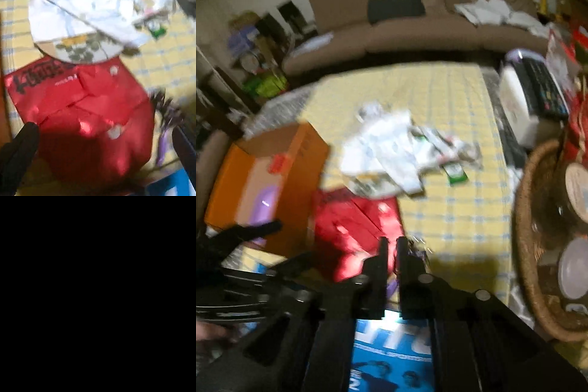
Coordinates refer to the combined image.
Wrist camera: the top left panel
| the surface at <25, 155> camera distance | 3 inches |
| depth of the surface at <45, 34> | 10 inches |
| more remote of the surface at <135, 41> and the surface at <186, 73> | the surface at <186, 73> |
